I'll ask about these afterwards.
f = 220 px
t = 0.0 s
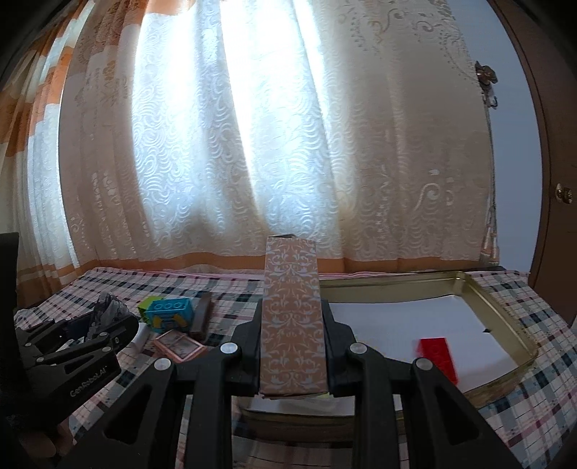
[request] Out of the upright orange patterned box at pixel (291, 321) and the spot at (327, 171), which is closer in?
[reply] the upright orange patterned box at pixel (291, 321)
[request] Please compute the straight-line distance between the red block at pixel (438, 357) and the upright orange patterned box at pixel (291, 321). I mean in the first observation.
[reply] 17.8 cm
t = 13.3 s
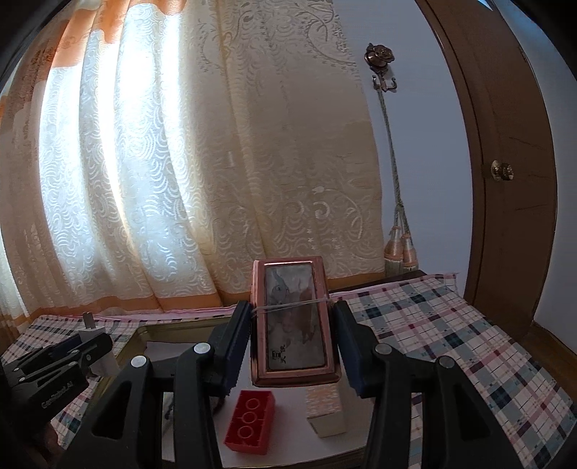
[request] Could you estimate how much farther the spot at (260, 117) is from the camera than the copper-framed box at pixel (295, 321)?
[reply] 17.7 cm
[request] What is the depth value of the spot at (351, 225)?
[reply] 35.6 cm
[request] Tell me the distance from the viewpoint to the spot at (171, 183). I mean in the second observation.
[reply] 30.8 cm
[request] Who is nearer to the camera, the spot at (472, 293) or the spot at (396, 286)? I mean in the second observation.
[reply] the spot at (396, 286)
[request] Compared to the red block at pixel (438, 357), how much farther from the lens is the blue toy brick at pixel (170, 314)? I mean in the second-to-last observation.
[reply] 9.6 cm
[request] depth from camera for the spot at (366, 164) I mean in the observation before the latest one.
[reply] 33.2 cm
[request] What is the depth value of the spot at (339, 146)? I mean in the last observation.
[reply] 30.7 cm
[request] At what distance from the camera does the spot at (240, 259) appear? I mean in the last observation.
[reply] 36.3 cm
